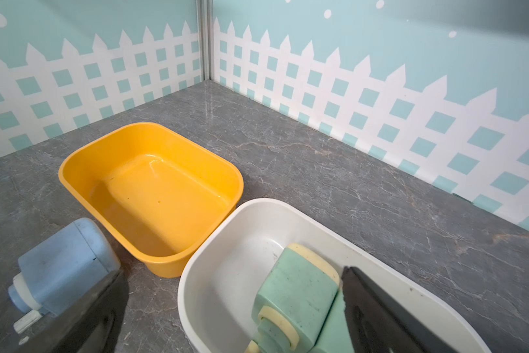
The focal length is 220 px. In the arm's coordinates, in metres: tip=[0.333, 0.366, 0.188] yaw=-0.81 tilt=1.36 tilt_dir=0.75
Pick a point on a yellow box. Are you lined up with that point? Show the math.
Yellow box: at (160, 189)
Spot straight below the gripper: below the image
Error right in the image ≈ -0.117 m
Error up in the image ≈ 0.212 m
Image right, in the arm's axes = (cos(yaw), sin(yaw)) = (cos(-0.81), sin(-0.81)) = (0.689, -0.724)
Image up, in the arm's axes = (-sin(yaw), cos(yaw)) = (0.724, 0.689)
Move = error right · image right + error up · image up = -0.117 · (0.689, -0.724) + 0.212 · (0.724, 0.689) = (0.073, 0.231) m
Target = tip + move = (0.333, 0.366) + (0.073, 0.231) = (0.406, 0.597) m
Length of the move = √(0.073² + 0.231²) = 0.242 m
Lined up (within 0.02 m)? 0.242 ≥ 0.02, so no
